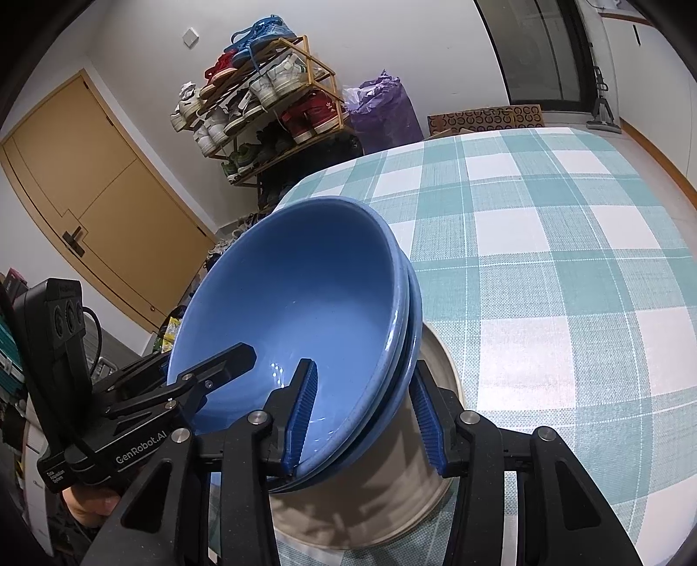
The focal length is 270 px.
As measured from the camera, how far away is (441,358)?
0.551 ft

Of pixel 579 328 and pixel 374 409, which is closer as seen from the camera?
pixel 374 409

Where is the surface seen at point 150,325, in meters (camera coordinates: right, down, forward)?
(-1.478, 0.166, 1.453)

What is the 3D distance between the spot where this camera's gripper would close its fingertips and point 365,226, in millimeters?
78

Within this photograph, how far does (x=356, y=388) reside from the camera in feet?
0.52

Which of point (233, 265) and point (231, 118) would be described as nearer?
point (233, 265)

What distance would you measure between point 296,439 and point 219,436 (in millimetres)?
26

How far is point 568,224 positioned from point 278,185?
4.152 ft

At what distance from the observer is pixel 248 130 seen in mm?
1040

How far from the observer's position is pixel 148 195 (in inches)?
53.58

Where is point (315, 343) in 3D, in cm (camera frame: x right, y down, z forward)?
(-3.3, 3.1, 19.6)

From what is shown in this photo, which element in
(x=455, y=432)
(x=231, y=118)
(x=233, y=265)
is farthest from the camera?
(x=231, y=118)

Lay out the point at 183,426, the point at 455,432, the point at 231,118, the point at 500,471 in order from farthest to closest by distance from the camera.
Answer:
the point at 231,118, the point at 183,426, the point at 455,432, the point at 500,471

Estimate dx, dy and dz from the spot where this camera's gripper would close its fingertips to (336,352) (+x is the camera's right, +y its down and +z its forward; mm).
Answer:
(-18, -1, 56)

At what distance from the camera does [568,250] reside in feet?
0.66

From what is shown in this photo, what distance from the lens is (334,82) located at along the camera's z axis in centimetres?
80.8

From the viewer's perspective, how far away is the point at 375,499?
14.5cm

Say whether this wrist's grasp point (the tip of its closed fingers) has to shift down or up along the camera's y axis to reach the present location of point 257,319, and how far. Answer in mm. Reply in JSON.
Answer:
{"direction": "up", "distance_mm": 22}

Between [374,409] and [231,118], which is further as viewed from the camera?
[231,118]

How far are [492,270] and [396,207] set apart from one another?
0.18 meters

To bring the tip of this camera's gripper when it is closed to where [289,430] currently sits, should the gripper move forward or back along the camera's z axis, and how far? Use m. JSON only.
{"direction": "back", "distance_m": 0.055}

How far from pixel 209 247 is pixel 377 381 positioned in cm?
223.3

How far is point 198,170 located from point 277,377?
1926mm

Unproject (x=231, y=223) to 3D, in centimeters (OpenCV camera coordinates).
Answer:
(-102.2, -61.3, 187.5)

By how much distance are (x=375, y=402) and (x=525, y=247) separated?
230 mm

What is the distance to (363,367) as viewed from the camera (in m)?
0.16

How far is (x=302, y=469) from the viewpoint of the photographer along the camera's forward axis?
0.08 m
